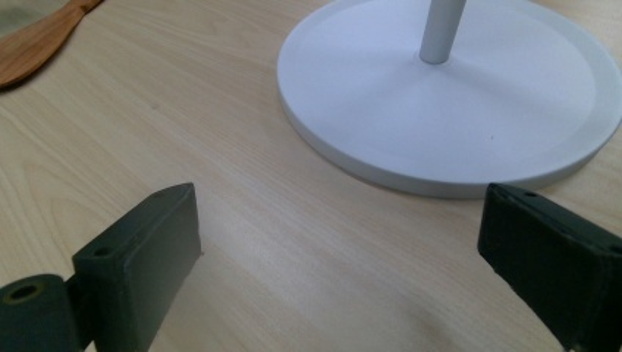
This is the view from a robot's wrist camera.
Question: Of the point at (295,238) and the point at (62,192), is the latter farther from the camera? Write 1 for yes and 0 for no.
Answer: 1

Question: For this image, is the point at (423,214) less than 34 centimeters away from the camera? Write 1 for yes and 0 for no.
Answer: 1

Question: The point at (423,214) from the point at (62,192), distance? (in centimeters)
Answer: Around 19.5 centimeters

